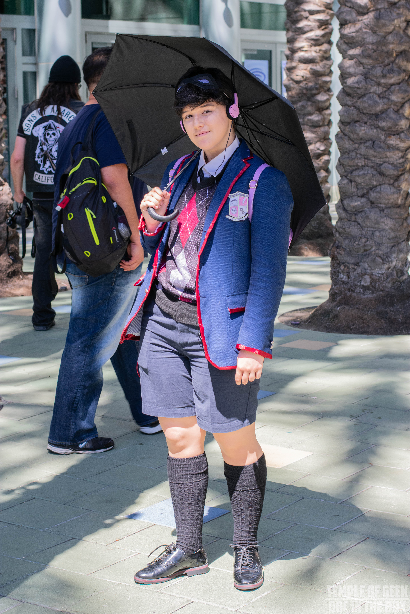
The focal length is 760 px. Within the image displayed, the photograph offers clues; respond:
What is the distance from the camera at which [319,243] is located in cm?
1172

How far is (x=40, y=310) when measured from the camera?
7141 millimetres

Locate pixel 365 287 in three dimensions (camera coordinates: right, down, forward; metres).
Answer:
(1.49, -0.18, 7.07)

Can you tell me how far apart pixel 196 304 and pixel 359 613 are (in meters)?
1.20

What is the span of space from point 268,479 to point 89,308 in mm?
1302

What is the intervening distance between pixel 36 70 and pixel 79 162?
11782 millimetres

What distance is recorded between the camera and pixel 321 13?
1103cm

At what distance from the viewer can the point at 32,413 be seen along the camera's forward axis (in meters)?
4.88

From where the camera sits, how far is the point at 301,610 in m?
2.63

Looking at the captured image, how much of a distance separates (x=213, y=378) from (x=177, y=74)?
4.22 feet

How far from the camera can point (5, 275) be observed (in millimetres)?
9039

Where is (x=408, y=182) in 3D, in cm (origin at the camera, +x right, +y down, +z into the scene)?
(188, -115, 707)

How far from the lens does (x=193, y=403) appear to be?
2.89 metres

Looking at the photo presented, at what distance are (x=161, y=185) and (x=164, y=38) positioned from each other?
0.57 m

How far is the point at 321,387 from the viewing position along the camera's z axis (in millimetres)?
5273

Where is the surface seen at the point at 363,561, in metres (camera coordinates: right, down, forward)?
(0.61, 0.98, 2.95)

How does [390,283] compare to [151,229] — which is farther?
[390,283]

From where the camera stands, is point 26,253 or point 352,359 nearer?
point 352,359

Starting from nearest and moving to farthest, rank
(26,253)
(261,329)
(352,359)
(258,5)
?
(261,329) < (352,359) < (26,253) < (258,5)

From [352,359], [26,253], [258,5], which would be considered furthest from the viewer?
[258,5]

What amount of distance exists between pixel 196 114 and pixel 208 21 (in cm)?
1417

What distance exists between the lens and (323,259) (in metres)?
11.4

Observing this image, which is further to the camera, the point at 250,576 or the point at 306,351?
the point at 306,351
